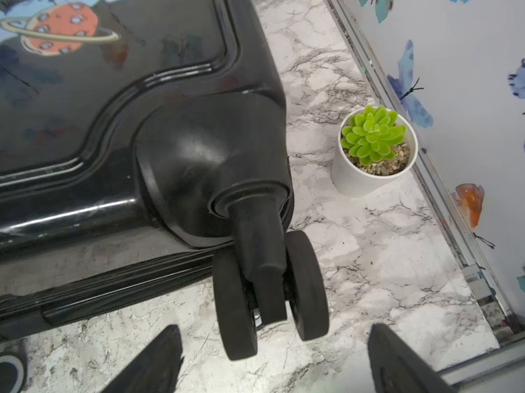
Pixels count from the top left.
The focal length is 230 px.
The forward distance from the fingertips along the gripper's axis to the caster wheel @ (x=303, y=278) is 1.8 centimeters.
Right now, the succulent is 22.1 centimeters from the gripper tips.
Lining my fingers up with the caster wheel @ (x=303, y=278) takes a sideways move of 1.5 centimeters right.
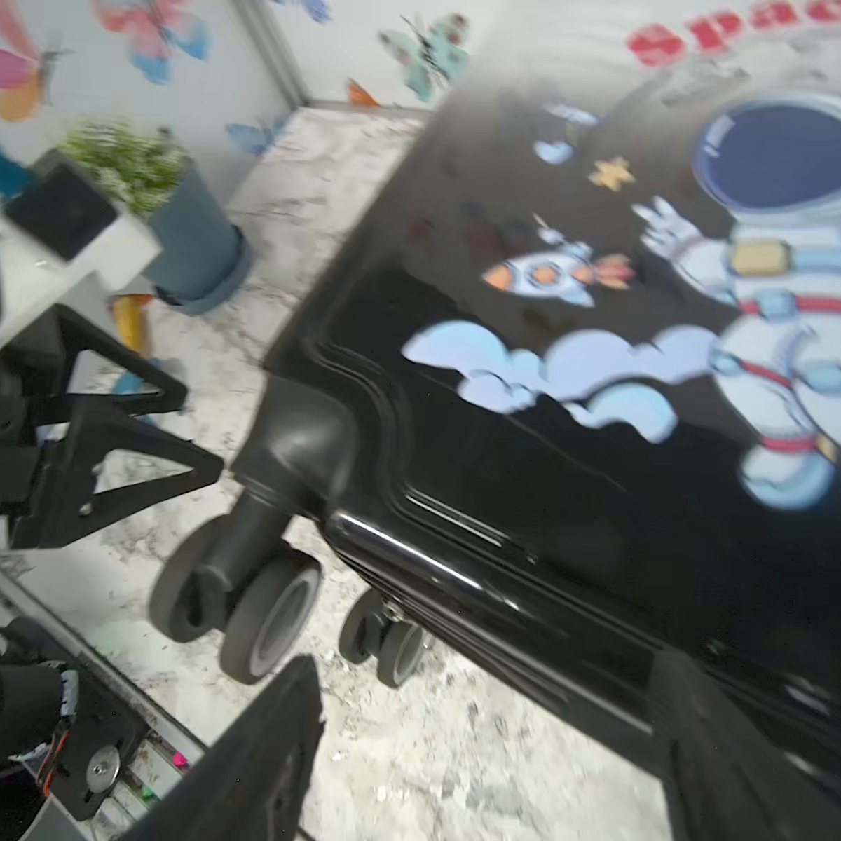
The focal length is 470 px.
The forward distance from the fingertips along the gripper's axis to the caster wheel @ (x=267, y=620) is 7.4 centimeters.
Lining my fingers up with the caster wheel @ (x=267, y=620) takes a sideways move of 8.5 centimeters left.
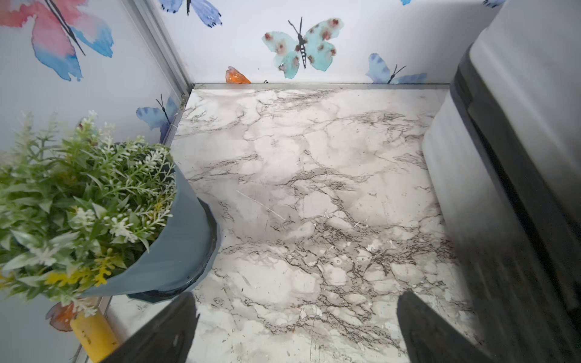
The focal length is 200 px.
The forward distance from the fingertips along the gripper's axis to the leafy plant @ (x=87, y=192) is 7.3 centimeters.
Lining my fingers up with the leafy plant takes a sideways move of 15.6 centimeters left.
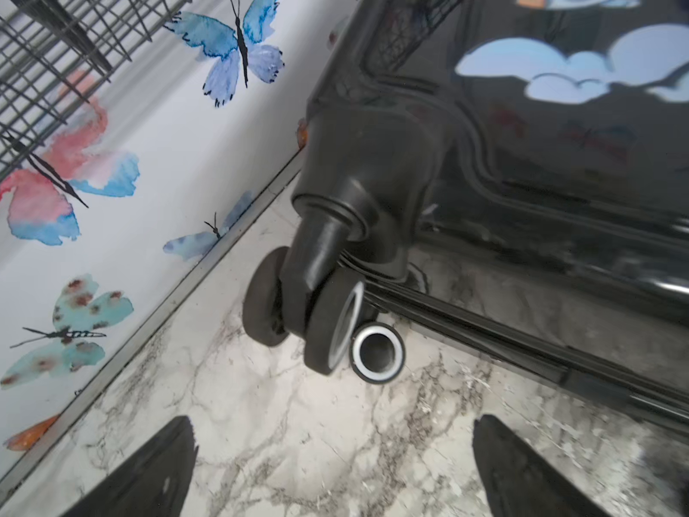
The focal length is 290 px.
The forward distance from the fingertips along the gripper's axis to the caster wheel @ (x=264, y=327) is 6.3 centimeters.
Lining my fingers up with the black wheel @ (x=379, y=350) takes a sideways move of 5.5 centimeters right.
